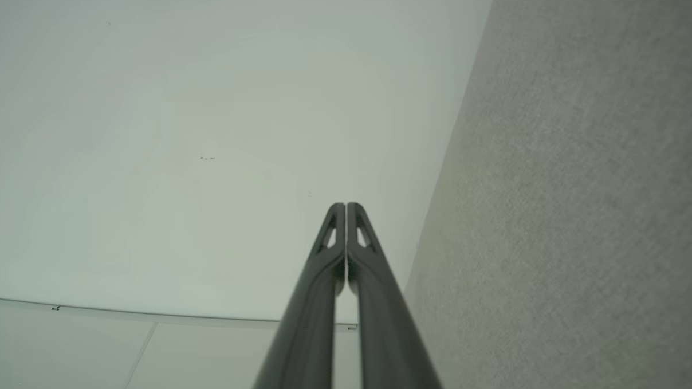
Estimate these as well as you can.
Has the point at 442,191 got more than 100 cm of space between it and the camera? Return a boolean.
false
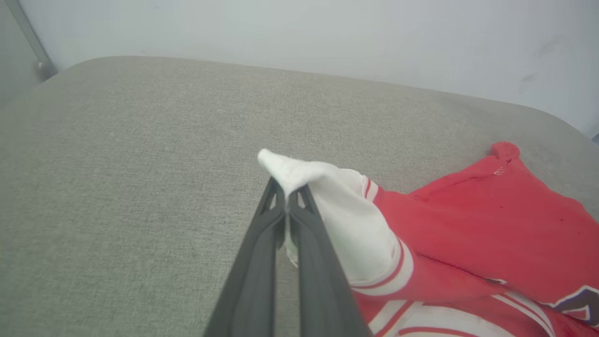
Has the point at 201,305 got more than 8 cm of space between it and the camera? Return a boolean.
true
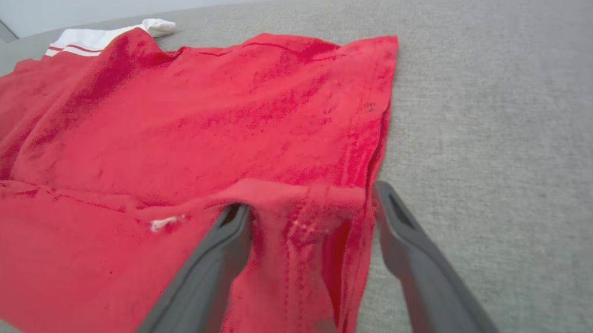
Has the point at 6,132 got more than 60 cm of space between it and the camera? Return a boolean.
false
